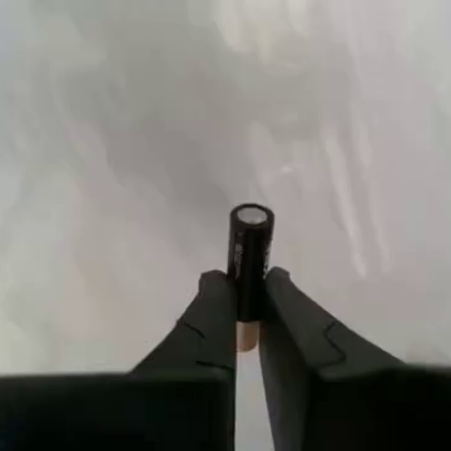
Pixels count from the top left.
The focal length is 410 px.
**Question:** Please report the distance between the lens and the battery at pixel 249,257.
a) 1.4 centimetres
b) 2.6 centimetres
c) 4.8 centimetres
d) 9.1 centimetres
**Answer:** d

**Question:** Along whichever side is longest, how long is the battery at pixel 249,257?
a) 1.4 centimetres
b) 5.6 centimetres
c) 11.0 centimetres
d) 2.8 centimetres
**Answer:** d

